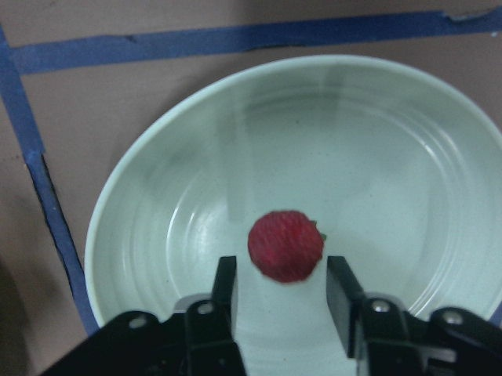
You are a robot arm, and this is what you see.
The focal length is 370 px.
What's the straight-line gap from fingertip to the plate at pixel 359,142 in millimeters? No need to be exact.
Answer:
66 mm.
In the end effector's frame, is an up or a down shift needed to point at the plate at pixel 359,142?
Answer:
Up.
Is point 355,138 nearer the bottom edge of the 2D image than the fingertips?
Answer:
No.
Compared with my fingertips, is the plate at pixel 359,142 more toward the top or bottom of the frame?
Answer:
Top.
